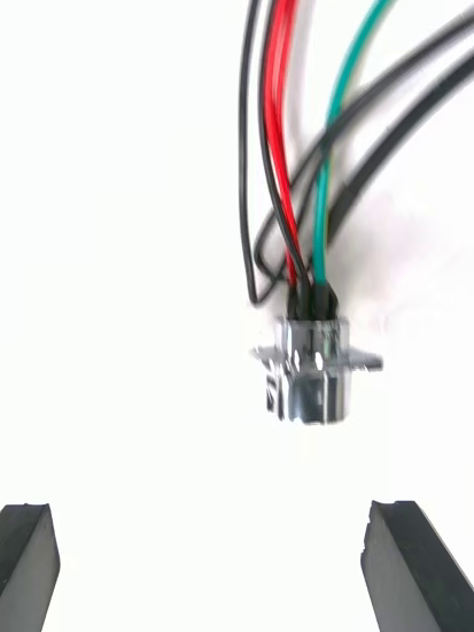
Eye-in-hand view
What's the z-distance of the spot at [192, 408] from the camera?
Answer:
The spot at [192, 408] sits about 18 centimeters away.
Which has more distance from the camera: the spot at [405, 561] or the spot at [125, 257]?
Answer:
I think the spot at [125, 257].
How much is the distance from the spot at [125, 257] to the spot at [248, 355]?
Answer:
About 5 centimeters, straight-line.
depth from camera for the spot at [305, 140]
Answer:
I'd estimate 12 centimeters.
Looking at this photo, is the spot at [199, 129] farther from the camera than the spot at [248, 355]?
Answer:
No.
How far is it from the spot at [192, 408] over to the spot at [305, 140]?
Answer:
I'd say 11 centimeters.
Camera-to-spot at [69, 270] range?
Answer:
Estimated at 15 centimeters.
